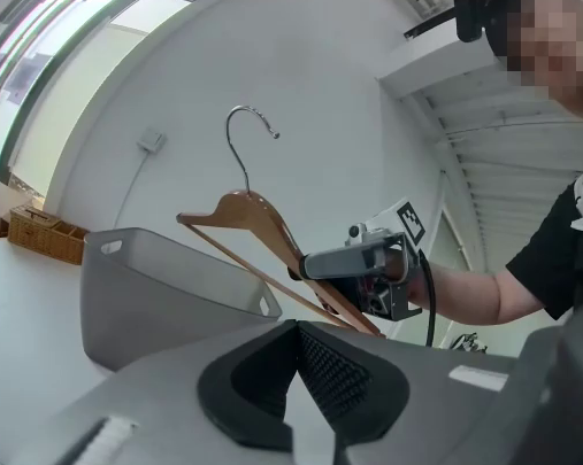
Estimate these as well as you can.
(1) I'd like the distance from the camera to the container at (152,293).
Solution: 20.2 centimeters
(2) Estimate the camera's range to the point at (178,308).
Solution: 21.6 centimeters
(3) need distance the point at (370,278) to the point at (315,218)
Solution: 67.8 centimeters
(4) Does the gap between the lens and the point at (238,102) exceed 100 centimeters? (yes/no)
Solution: no
